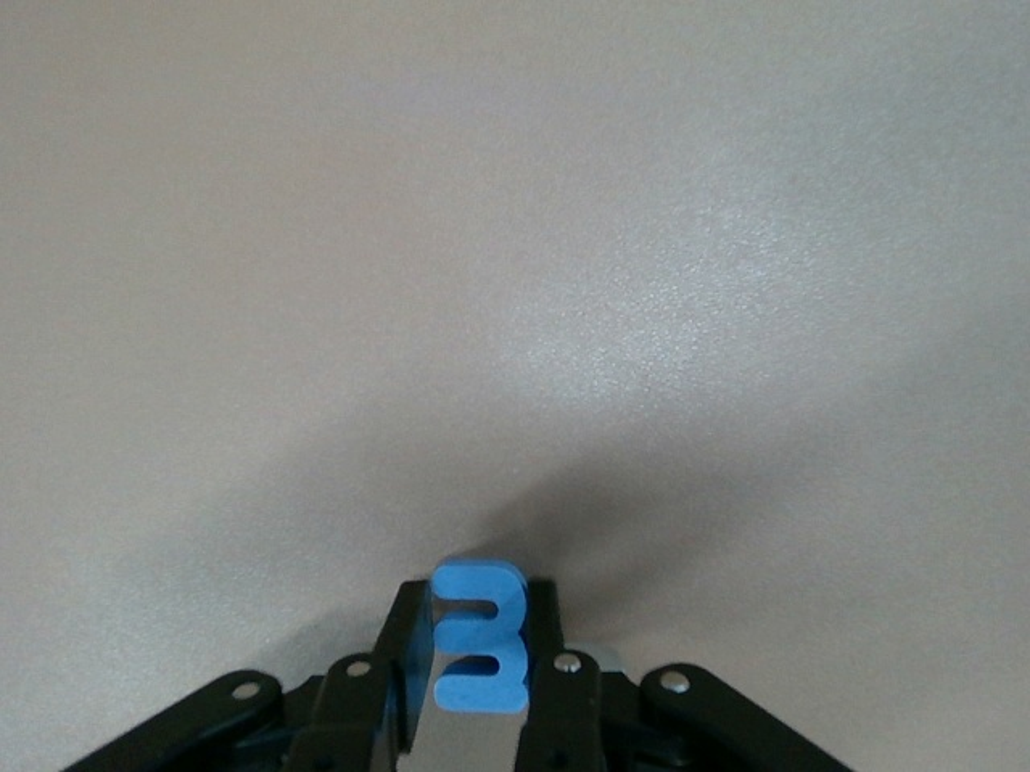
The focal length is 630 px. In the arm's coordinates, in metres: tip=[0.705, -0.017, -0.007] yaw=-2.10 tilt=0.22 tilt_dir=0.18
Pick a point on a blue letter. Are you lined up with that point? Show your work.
Blue letter: at (478, 636)
Where the gripper would land: (477, 615)
Offset right in the picture: about 0.004 m
Offset up in the picture: about 0.001 m
Picture right, in the arm's axes = (cos(yaw), sin(yaw)) = (cos(-2.10), sin(-2.10)) = (-0.505, -0.863)
Picture up, in the arm's axes = (-sin(yaw), cos(yaw)) = (0.863, -0.505)
Move = offset right * picture right + offset up * picture up = 0.004 * (-0.505, -0.863) + 0.001 * (0.863, -0.505) = (-0.001, -0.004) m
New position = tip + move = (0.705, -0.017) + (-0.001, -0.004) = (0.704, -0.021) m
Length of the move = sqrt((-0.001)^2 + (-0.004)^2) = 0.004 m
Lined up (within 0.02 m)? 0.004 < 0.02, so yes
